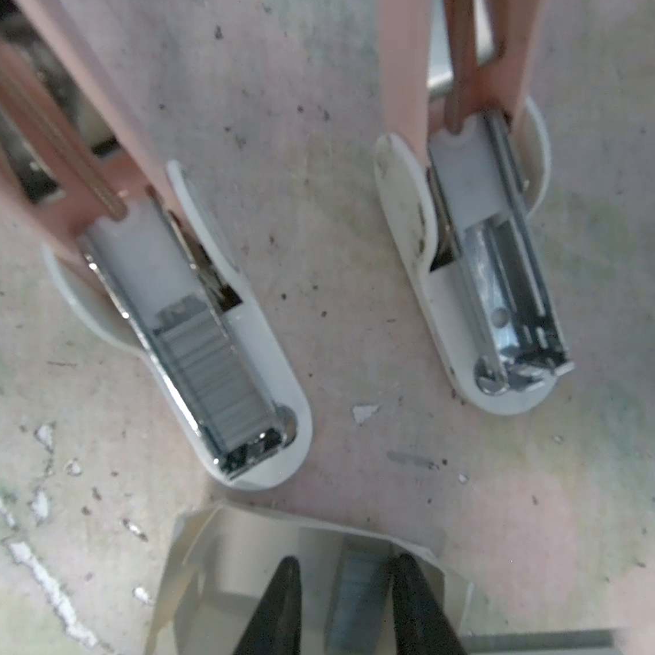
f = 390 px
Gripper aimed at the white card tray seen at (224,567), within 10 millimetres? nope
